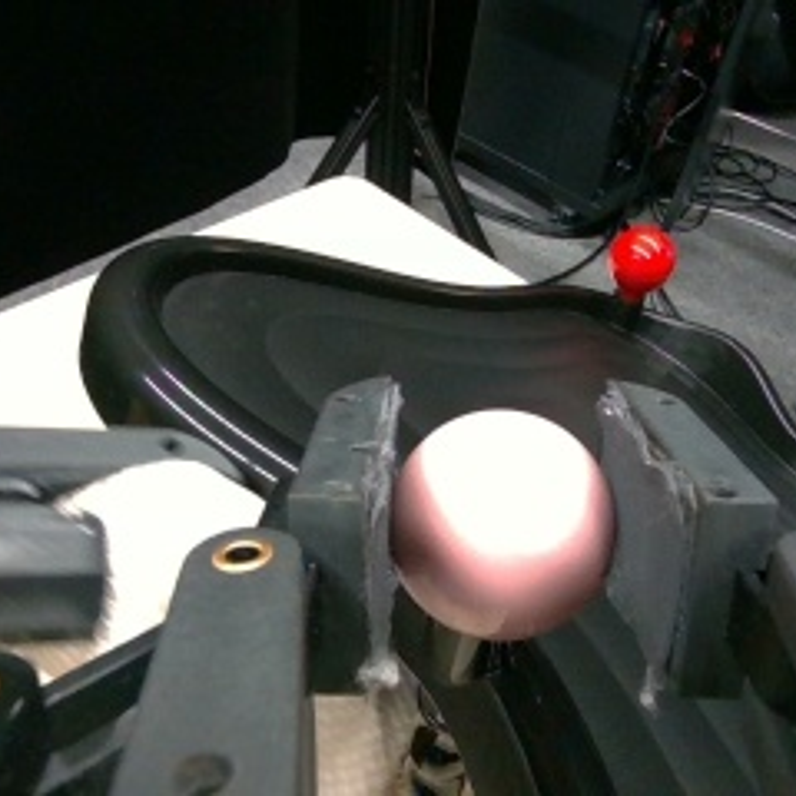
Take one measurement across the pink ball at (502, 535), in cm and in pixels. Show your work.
Actual size ~ 2.9 cm
Edge pixels: (502, 409), (502, 638)
Size in pixels = 638 - 409 = 229 px
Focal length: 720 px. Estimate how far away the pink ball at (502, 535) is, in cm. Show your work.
Distance from the camera = focal length * actual size / size in pixels = 720 * 2.9 / 229 = 9.1 cm
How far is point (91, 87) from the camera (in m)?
1.114
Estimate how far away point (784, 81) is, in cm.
189.9
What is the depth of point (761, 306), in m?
1.598
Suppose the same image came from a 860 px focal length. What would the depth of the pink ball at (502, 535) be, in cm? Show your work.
Distance from the camera = focal length * actual size / size in pixels = 860 * 2.9 / 229 = 10.9 cm
